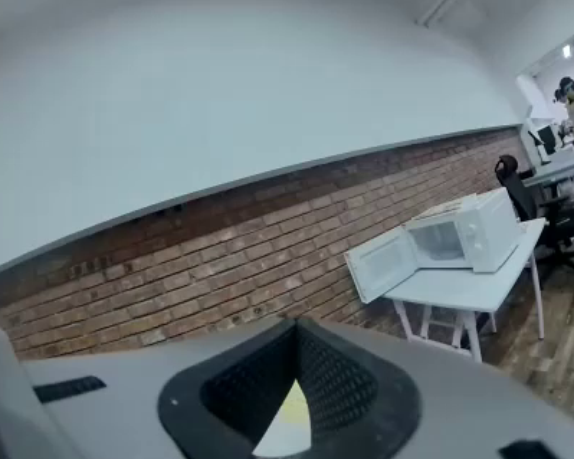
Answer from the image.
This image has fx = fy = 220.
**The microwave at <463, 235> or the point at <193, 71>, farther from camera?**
the point at <193, 71>

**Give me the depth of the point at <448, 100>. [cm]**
about 131.2 centimeters

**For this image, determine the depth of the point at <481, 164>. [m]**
about 1.540 meters

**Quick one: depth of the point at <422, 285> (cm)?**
about 82.5 centimeters

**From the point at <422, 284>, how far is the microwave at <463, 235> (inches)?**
about 11.2 inches

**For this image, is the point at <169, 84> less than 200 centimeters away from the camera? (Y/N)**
Y

